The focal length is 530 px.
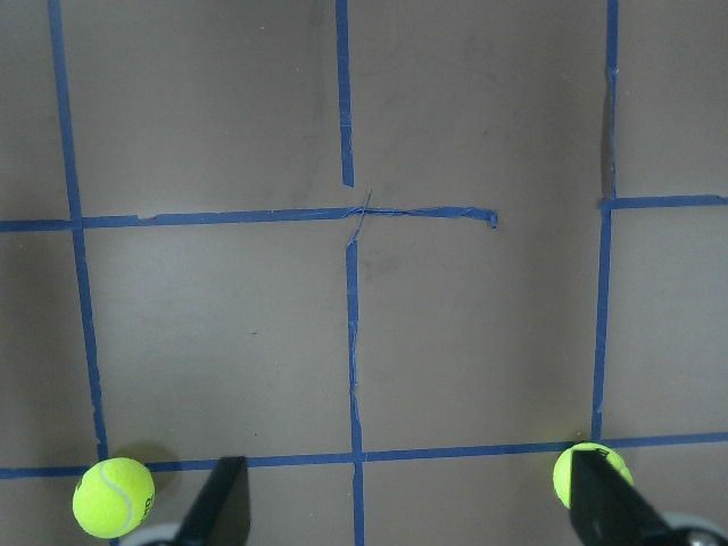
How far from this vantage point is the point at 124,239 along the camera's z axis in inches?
18.64

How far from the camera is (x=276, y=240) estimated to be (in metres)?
0.48

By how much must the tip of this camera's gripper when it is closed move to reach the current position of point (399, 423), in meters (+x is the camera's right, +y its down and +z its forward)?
(0.021, 0.086, 0.352)

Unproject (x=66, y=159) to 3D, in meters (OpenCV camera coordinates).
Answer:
(-0.261, -0.101, 0.461)

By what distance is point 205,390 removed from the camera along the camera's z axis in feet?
1.64

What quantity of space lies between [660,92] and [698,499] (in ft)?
1.33

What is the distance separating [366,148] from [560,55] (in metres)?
0.19

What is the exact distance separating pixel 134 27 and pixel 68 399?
34.1 cm

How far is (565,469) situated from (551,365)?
0.313ft

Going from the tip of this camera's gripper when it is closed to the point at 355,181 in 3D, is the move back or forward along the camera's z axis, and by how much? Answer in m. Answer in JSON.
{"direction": "forward", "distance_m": 0.313}

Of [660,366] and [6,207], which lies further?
[660,366]

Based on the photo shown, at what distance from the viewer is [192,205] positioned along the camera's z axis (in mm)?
471

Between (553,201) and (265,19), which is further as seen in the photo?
(553,201)

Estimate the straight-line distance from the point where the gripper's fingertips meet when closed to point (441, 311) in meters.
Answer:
0.34

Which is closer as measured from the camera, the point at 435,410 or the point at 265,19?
the point at 265,19

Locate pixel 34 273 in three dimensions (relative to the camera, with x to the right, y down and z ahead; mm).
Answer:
(-298, -1, 475)

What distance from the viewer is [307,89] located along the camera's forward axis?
45.9cm

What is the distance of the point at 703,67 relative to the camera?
46.8cm

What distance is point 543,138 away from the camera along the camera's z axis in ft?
1.55

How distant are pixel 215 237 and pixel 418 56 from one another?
239mm

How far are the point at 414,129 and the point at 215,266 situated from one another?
218 mm

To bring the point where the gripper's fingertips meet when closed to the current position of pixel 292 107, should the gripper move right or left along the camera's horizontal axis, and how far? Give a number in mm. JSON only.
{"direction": "left", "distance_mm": 76}

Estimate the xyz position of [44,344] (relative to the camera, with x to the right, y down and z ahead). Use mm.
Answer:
(-295, 64, 485)

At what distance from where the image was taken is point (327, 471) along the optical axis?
517 millimetres

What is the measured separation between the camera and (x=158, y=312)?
485mm
